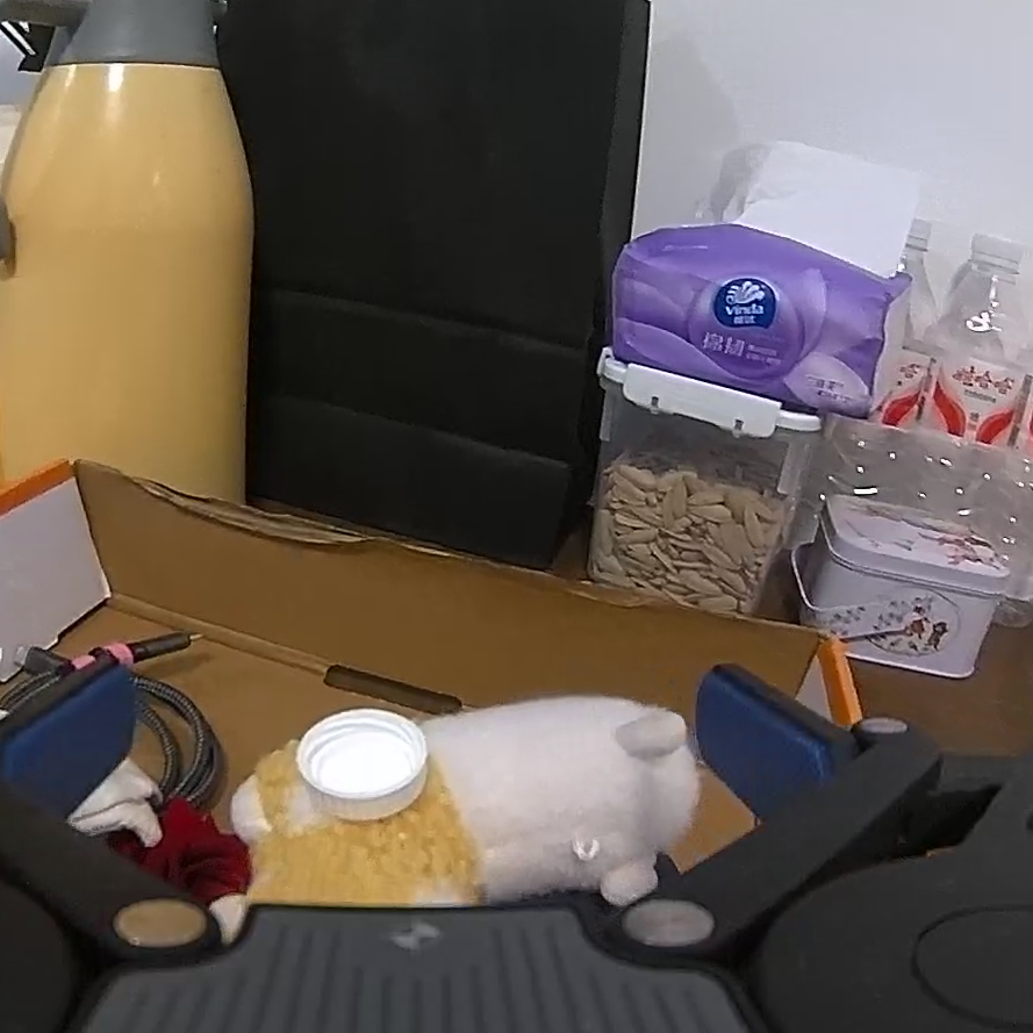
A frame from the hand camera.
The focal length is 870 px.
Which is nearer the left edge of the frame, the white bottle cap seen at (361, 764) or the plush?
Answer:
the white bottle cap
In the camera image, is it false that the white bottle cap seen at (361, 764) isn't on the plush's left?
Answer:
yes
